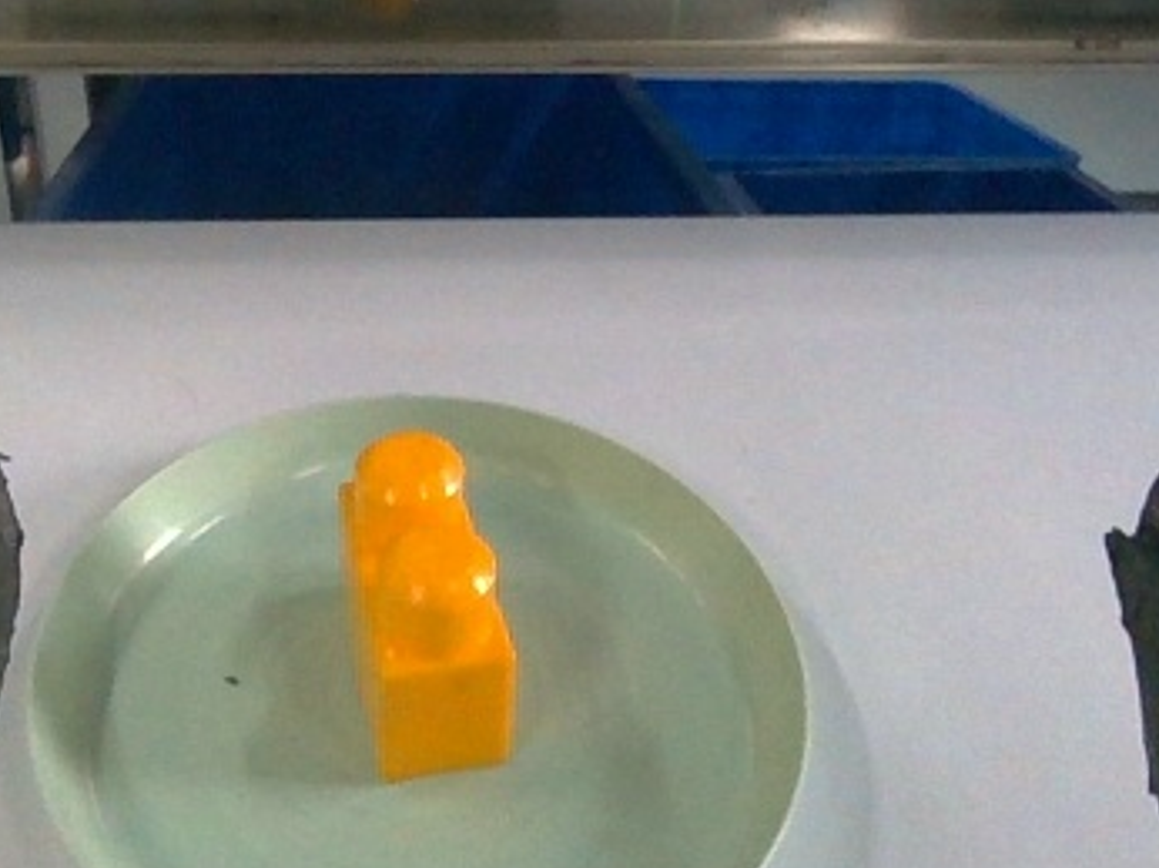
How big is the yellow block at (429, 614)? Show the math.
Actual span: about 7.7 cm
Endpoints: (399, 430), (456, 771)
Span in the image = sqrt((456 - 399)^2 + (771 - 430)^2) = 346 px
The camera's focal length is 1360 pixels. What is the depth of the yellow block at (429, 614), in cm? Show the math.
Depth = focal length * actual span / span in the image = 1360 * 7.7 / 346 = 30.3 cm
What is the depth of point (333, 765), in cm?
30.6
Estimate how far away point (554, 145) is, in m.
0.980
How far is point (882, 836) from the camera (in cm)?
30.1
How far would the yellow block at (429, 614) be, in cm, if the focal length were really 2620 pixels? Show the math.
Depth = focal length * actual span / span in the image = 2620 * 7.7 / 346 = 58.3 cm
